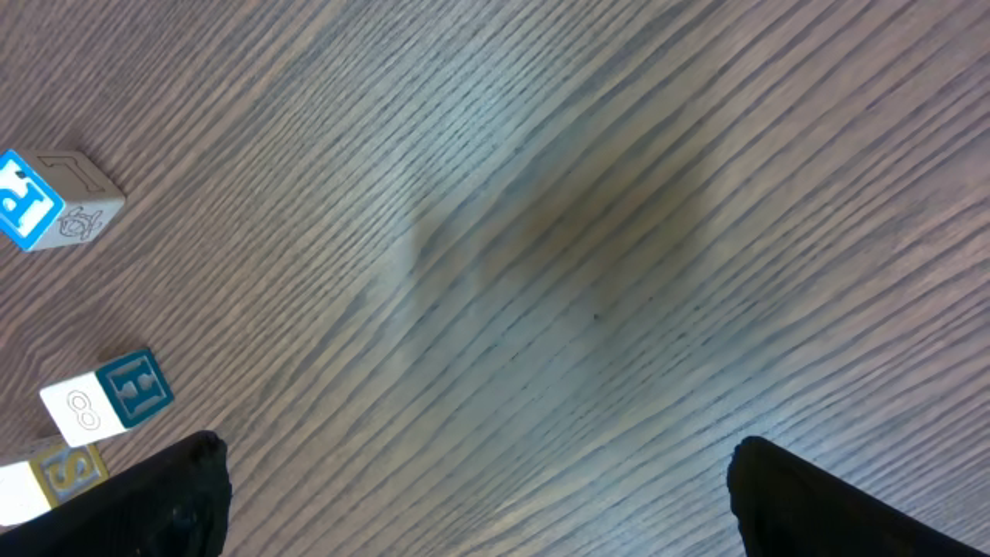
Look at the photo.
How far away does the wooden cube at 50,471 sit from the point where this was shot? (in mm) Digits only.
239
Does the TCP fall short of the blue-faced cube at 59,198 after 200mm along its heading? (yes/no)
no
To center the wooden cube at 50,471 on the gripper's axis, what sideways and vertical motion is required? (in mm)
212 left and 113 down
What lateral and vertical jog brings the TCP onto the line toward the blue-faced cube at 59,198? (in mm)
177 left and 16 up
